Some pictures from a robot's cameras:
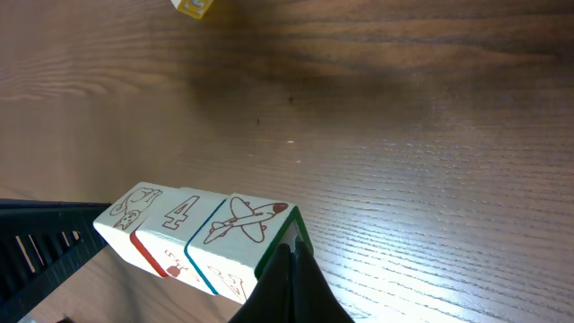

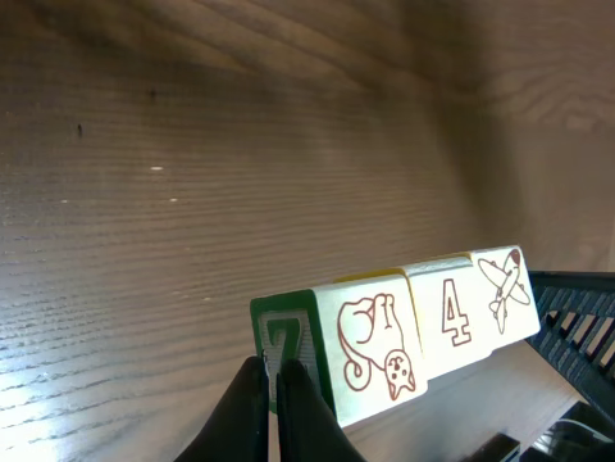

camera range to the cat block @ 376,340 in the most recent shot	0.097 meters
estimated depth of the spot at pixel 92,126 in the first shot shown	0.413 meters
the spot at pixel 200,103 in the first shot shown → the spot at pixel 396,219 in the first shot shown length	0.212 meters
